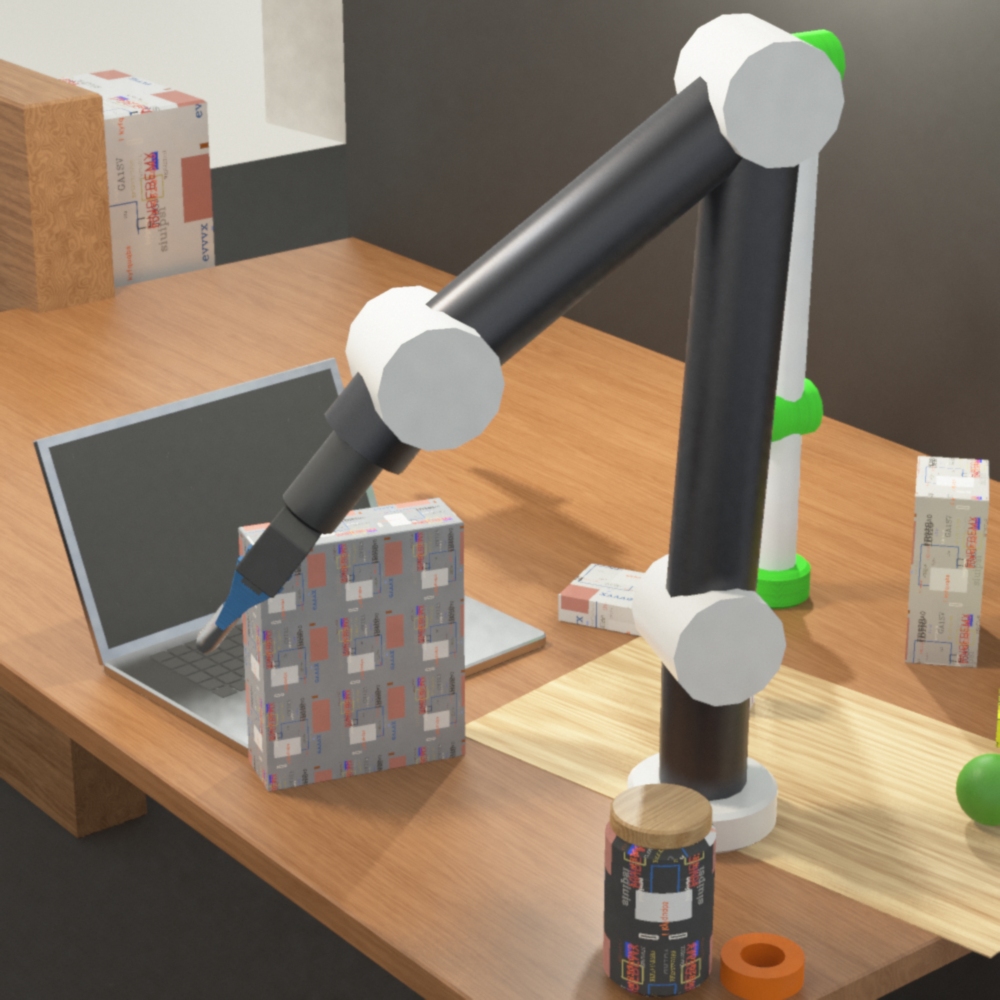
Guess the length of the box at (947, 561). Reply in plain English.
The estimated length of the box at (947, 561) is 0.19 metres.
How far should the jaws open to grab the box at (947, 561)? Reply in plain English.
The true width of the box at (947, 561) is 0.06 metres.
How far is the roll of tape at (761, 979) from the box at (947, 561)? Reply in plain English.
The Euclidean distance from the roll of tape at (761, 979) to the box at (947, 561) measures 0.58 metres.
i need the depth for the box at (947, 561)
Reply in plain English.
From the lens, the box at (947, 561) is about 2.22 metres away.
